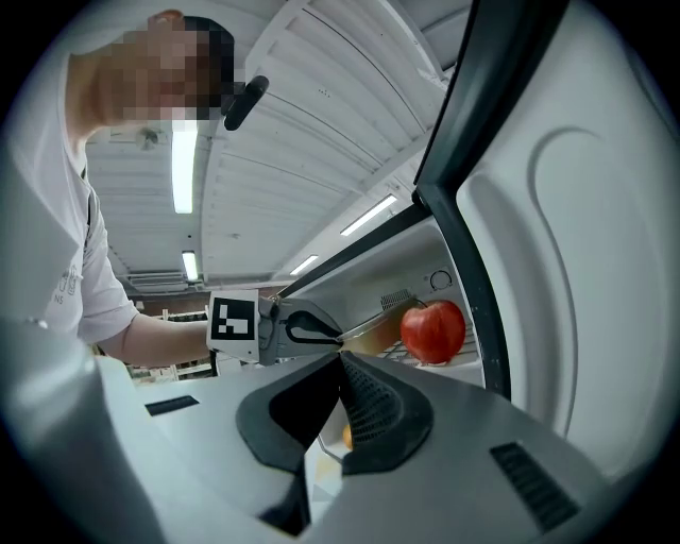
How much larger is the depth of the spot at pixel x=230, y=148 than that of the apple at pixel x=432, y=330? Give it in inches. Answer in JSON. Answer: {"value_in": 40.1}
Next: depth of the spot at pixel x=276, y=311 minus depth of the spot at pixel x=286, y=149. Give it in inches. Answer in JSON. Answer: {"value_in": -47.0}
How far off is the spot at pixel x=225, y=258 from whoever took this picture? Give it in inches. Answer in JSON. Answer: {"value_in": 123.2}
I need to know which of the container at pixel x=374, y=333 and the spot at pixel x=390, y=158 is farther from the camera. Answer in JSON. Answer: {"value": "spot at pixel x=390, y=158"}
